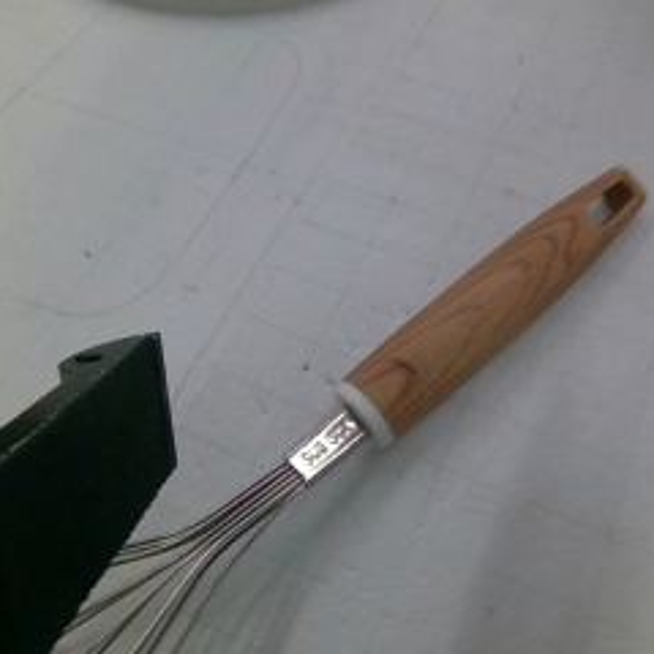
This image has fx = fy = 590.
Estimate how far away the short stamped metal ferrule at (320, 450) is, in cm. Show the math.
True size ≈ 2.0 cm
Opposite edges: (298, 470), (356, 420)
Size in the image = √((356 - 298)² + (470 - 420)²) = 77 px
Depth = focal length × true size / size in the image = 590 × 2.0 / 77 = 15.3 cm
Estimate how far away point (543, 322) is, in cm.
18.2
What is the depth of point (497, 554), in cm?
15.0
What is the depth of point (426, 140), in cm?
21.8
